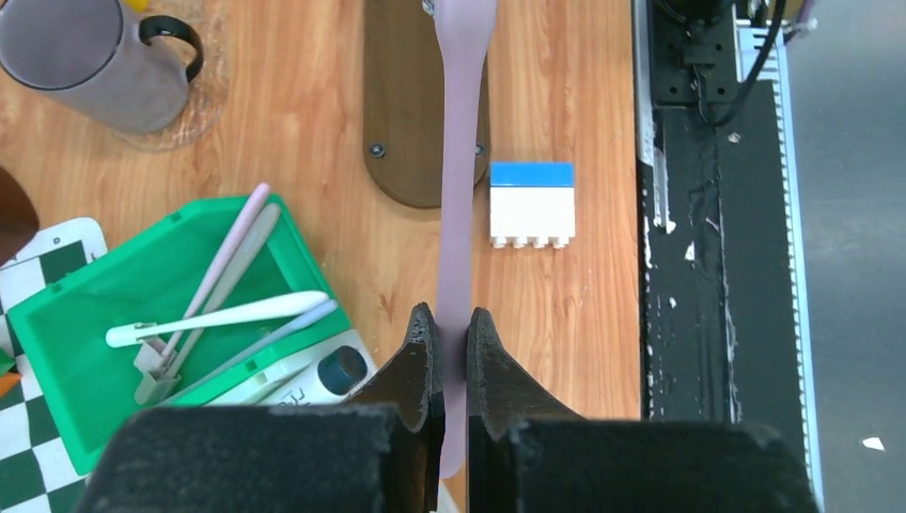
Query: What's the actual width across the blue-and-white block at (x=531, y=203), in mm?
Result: 64 mm
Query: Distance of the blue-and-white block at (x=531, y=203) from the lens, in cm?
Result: 35.2 cm
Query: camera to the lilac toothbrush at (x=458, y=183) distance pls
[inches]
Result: 3.9 in
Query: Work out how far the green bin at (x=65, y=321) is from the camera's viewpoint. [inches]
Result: 12.4 in
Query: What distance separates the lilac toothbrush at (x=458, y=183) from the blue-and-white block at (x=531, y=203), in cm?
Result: 26.1 cm
